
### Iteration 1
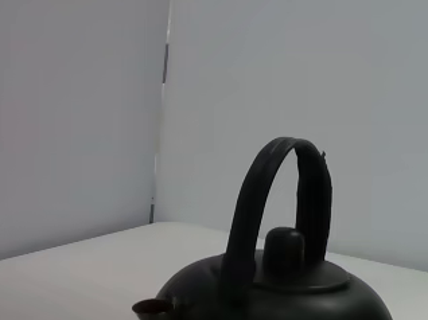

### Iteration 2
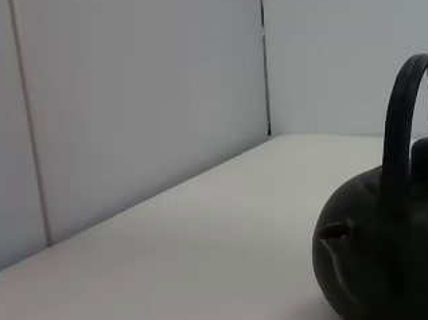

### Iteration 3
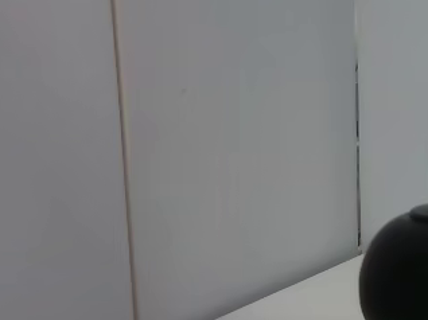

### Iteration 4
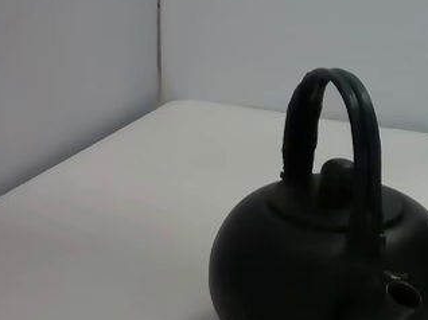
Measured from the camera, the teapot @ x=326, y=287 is 38.4 cm away.
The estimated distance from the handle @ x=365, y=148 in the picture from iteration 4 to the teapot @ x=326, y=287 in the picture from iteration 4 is 6.9 cm.
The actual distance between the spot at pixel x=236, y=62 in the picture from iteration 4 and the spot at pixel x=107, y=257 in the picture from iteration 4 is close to 38.7 cm.
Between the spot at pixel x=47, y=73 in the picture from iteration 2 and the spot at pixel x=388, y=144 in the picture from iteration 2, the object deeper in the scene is the spot at pixel x=47, y=73 in the picture from iteration 2.
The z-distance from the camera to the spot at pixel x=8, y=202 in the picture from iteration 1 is 73.0 cm.
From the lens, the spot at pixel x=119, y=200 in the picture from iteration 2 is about 75.1 cm away.
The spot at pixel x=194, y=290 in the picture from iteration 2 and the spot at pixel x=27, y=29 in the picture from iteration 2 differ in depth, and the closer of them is the spot at pixel x=194, y=290 in the picture from iteration 2.
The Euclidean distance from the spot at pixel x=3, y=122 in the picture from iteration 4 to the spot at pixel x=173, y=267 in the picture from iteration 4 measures 20.2 cm.
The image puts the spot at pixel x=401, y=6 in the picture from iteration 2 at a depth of 89.0 cm.
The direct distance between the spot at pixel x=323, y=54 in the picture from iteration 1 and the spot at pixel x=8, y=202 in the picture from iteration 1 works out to 35.2 cm.
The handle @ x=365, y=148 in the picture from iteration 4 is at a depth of 37.6 cm.
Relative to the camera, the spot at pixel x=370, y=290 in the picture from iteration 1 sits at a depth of 42.0 cm.
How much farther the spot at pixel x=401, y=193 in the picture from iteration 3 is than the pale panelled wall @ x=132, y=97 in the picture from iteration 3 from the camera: 28.8 cm.
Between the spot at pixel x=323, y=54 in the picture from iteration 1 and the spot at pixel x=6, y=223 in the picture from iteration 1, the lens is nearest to the spot at pixel x=6, y=223 in the picture from iteration 1.
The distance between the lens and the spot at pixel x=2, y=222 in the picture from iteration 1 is 72.7 cm.
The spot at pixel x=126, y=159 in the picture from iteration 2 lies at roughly 75.8 cm from the camera.
